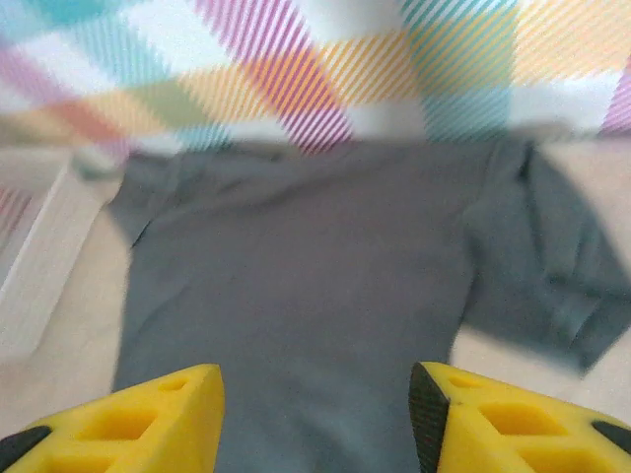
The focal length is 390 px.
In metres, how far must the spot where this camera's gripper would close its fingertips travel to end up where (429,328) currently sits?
0.324

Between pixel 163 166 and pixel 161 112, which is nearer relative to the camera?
pixel 161 112

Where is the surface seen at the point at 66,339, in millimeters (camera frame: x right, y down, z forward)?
(-371, 155, 583)

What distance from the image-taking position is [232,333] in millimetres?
472

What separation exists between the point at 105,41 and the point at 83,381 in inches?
17.47

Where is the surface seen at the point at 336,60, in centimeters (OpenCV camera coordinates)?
(2.5, -17.3, 37.7)

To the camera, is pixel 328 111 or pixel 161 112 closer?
pixel 328 111

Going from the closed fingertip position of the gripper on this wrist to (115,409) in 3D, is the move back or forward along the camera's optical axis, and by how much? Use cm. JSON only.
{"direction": "back", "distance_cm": 2.2}

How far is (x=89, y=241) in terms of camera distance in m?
0.649

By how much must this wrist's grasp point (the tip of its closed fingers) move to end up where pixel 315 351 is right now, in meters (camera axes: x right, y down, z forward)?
(0.003, 0.090, 0.334)

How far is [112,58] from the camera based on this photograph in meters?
0.425

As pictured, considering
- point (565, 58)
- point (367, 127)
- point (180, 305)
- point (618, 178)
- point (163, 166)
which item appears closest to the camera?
point (565, 58)

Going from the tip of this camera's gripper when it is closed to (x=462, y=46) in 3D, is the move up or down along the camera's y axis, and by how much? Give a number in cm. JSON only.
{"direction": "up", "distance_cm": 20.4}

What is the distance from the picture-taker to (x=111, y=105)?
50.9 cm

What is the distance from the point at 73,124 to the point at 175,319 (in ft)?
1.088

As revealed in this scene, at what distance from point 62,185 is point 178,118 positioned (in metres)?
0.228

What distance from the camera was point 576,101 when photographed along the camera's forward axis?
0.374 metres

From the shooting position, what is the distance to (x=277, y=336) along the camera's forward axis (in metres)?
0.450

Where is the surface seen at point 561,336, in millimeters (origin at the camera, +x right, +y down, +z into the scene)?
(224, 88, 343)

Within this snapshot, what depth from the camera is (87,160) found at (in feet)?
2.195

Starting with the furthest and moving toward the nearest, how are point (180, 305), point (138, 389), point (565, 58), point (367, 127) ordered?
point (180, 305) > point (367, 127) > point (565, 58) > point (138, 389)

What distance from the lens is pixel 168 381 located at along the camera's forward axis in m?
0.082

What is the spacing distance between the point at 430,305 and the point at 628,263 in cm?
17.7

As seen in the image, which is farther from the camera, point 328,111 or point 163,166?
point 163,166

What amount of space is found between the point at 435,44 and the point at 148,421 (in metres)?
0.368

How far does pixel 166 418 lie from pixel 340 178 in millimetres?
452

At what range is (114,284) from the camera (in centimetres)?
58.8
